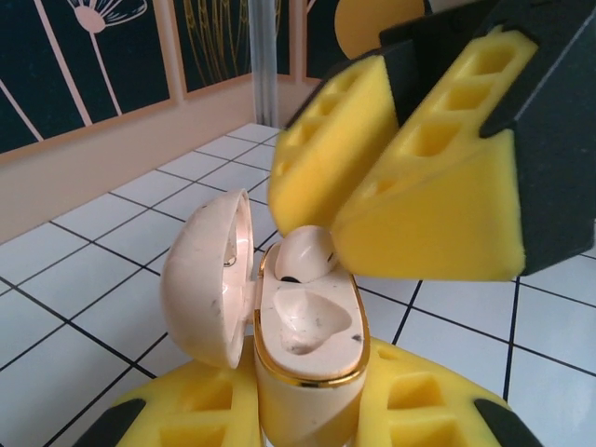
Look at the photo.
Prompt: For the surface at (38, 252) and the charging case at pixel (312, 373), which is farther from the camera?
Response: surface at (38, 252)

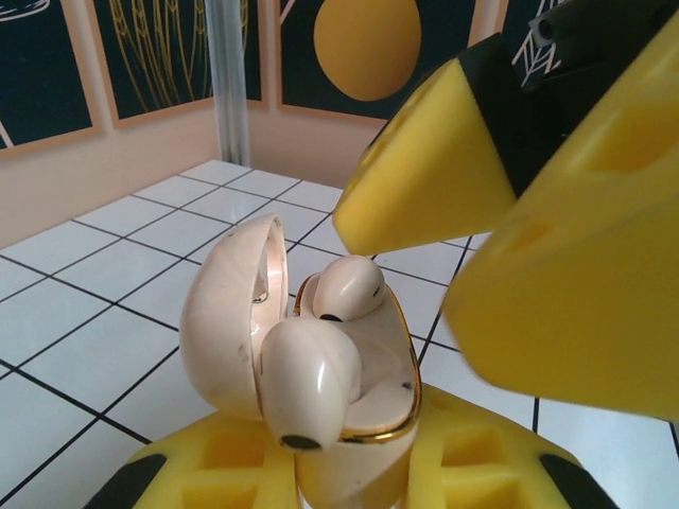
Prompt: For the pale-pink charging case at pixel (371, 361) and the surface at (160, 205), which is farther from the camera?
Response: surface at (160, 205)

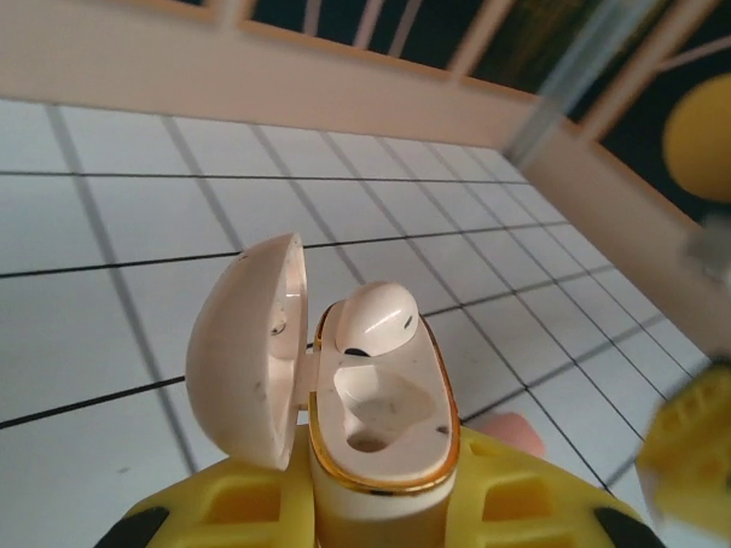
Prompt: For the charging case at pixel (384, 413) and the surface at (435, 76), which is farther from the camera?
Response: surface at (435, 76)

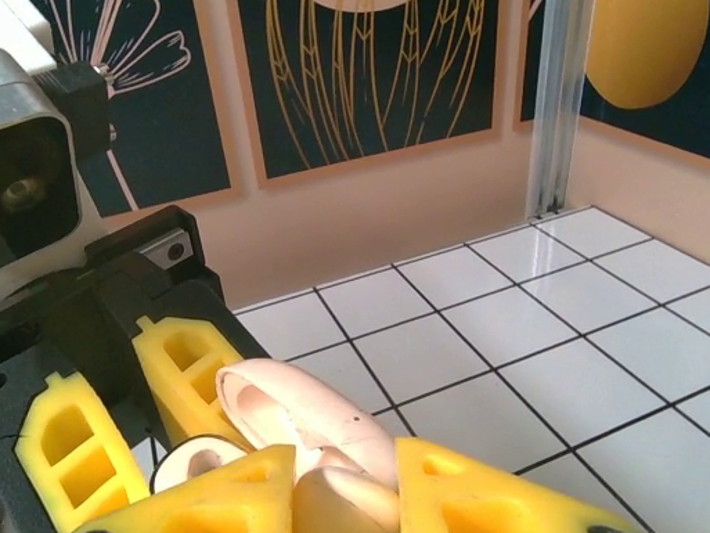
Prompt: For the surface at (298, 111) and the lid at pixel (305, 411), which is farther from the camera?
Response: surface at (298, 111)

